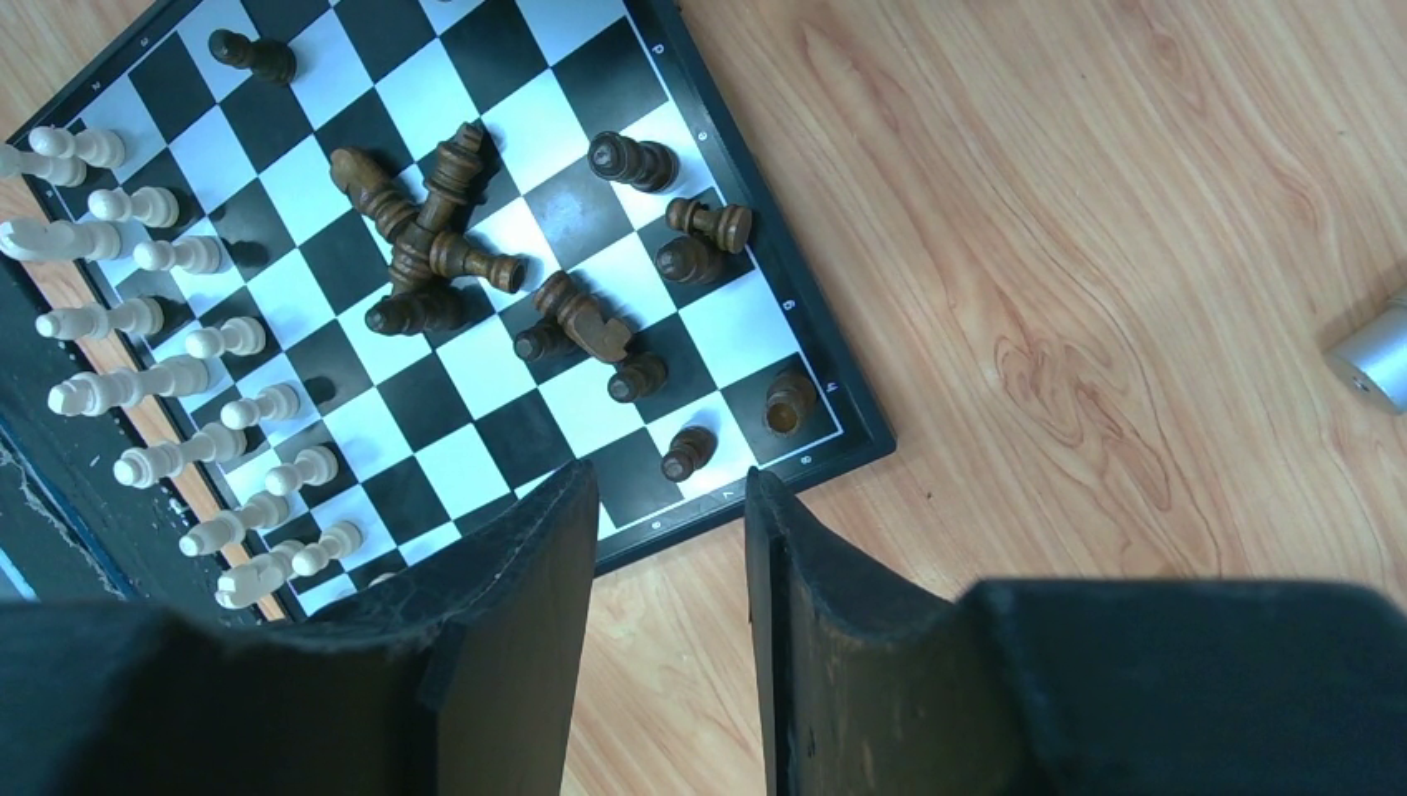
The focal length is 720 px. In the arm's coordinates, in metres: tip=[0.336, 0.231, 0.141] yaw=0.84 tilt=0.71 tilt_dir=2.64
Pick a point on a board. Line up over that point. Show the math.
Board: pixel (452, 423)
Spot straight below the gripper: (742, 387)
Offset right in the image ≈ -0.118 m
Offset up in the image ≈ -0.018 m
Image right, in the arm's axes = (cos(yaw), sin(yaw)) = (cos(0.84), sin(0.84)) = (0.667, 0.745)
Image up, in the arm's axes = (-sin(yaw), cos(yaw)) = (-0.745, 0.667)
Move = offset right × image right + offset up × image up = -0.118 × (0.667, 0.745) + (-0.018) × (-0.745, 0.667) = (-0.065, -0.100) m
New position = tip + move = (0.336, 0.231) + (-0.065, -0.100) = (0.271, 0.131) m
Distance to move = √((-0.065)² + (-0.100)²) = 0.119 m
Lined up before the move (within 0.02 m)? 0.119 ≥ 0.02, so no
